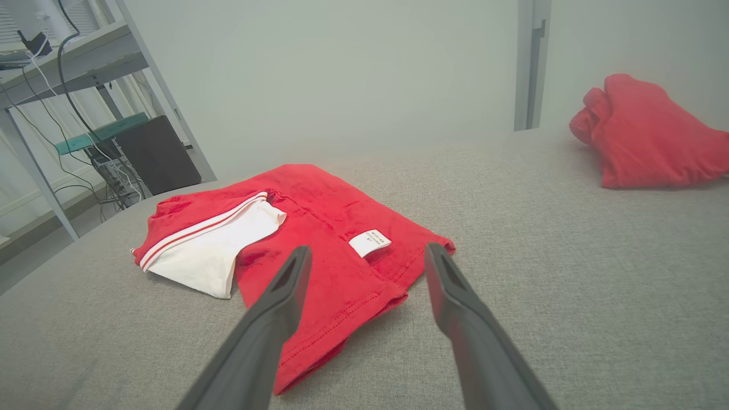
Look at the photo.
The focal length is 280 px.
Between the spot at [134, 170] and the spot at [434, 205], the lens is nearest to the spot at [434, 205].
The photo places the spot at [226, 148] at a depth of 900mm.
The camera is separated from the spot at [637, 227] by 222mm.
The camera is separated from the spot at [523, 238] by 237mm.
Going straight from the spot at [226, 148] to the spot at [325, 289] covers 859mm.
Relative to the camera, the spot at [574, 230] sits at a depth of 233mm.
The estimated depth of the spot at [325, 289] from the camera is 210mm.
